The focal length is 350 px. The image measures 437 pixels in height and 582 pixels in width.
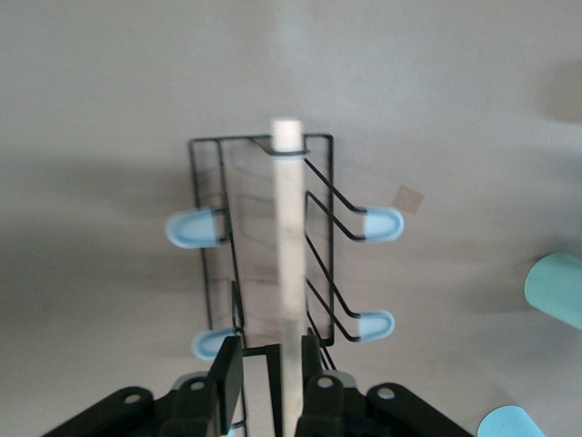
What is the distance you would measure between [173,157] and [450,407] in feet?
1.504

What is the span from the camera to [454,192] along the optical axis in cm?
37.8

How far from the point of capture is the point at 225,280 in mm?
365

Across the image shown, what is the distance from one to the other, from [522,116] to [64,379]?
555 millimetres

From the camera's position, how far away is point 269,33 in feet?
1.016

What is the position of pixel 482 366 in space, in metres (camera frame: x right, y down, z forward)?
(0.242, 0.185, 0.449)

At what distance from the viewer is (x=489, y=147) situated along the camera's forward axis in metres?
0.371

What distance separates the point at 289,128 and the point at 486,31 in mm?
294

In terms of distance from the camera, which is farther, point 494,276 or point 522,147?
point 494,276

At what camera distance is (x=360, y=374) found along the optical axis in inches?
16.64

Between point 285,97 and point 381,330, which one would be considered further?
point 285,97

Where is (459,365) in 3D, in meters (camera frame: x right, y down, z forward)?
(0.210, 0.181, 0.443)

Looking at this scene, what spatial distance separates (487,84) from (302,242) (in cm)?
29.6

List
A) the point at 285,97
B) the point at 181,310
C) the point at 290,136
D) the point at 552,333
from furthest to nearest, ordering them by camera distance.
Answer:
1. the point at 552,333
2. the point at 181,310
3. the point at 285,97
4. the point at 290,136

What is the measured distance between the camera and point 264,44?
31.1 cm

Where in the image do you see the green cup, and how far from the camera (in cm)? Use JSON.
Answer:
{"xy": [557, 288], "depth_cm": 38.8}

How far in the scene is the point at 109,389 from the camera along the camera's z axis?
1.242 feet

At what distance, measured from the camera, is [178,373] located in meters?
0.385
